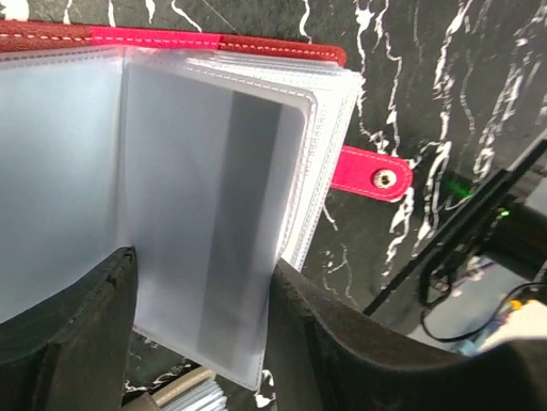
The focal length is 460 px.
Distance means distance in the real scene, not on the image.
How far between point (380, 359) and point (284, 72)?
0.091 metres

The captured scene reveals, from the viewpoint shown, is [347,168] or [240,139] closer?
[240,139]

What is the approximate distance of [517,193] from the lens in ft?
1.643

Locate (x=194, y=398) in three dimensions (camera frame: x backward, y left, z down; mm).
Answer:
(-225, 39, 95)

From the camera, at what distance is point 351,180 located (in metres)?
0.202

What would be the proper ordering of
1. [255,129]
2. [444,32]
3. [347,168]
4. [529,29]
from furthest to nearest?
1. [529,29]
2. [444,32]
3. [347,168]
4. [255,129]

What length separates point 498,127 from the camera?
1.245ft

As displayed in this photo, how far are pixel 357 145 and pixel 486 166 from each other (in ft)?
0.708

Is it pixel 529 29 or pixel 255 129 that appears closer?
pixel 255 129

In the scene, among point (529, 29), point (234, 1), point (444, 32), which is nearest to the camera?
point (234, 1)

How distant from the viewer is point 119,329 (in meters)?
0.115

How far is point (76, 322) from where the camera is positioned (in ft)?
0.265

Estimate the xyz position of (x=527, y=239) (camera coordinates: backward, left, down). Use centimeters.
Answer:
(-45.3, -22.6, 3.1)

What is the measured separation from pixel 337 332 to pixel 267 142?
5.1 centimetres

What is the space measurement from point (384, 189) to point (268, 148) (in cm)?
10.1

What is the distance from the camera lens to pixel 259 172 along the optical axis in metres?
0.118

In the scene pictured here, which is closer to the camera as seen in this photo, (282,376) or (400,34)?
(282,376)

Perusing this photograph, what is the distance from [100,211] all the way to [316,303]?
0.228 ft

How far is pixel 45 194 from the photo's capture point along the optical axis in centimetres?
11.1

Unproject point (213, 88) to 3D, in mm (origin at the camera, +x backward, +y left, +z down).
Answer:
(-114, 15, -29)

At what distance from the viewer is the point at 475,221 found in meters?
0.458

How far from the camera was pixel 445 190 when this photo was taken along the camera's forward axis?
1.202 feet

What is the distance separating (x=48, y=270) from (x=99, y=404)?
0.045 meters
